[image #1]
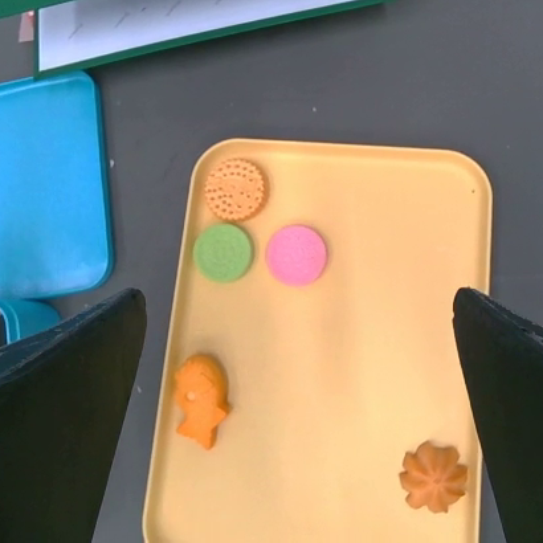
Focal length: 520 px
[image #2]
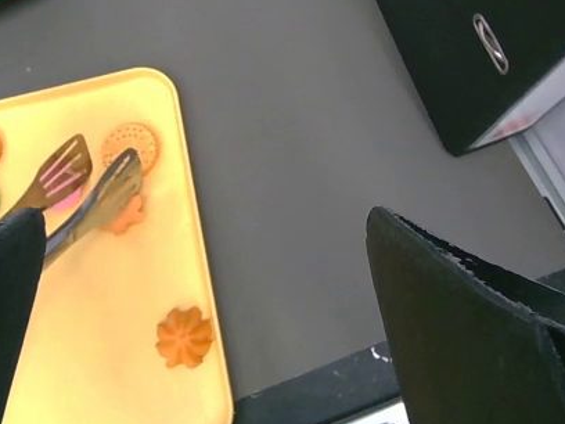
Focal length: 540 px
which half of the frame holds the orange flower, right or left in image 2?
left
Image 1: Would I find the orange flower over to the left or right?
right
